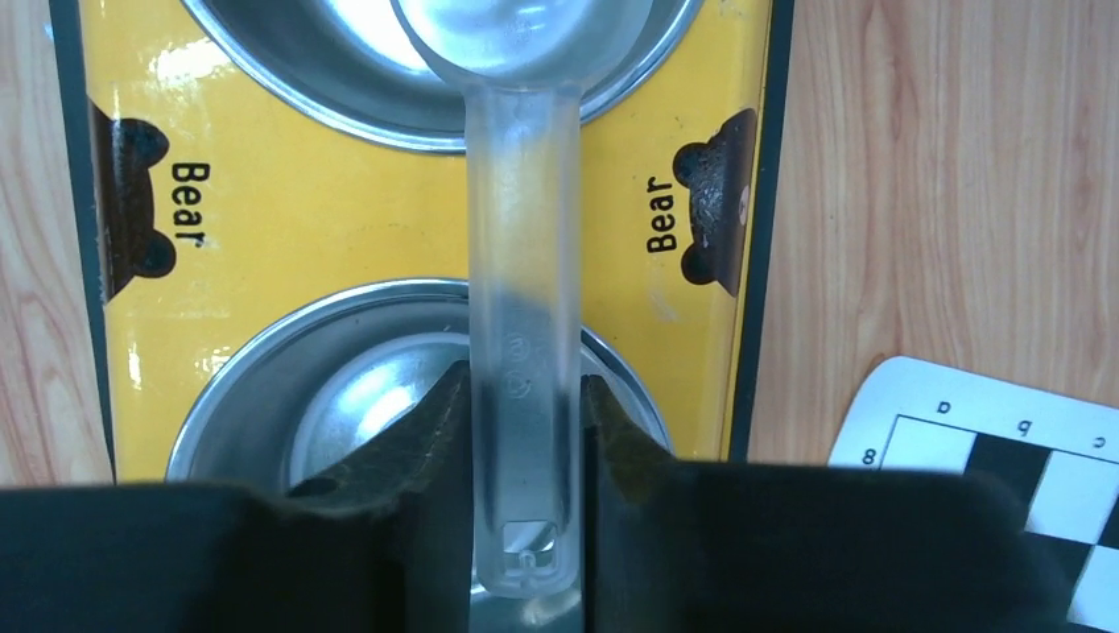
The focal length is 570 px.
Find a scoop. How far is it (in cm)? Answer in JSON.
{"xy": [523, 52], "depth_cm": 11.2}
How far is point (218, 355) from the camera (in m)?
0.14
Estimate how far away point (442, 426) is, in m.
0.10
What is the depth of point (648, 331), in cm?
15.4
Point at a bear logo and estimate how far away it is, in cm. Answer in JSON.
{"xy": [713, 165], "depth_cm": 15.0}
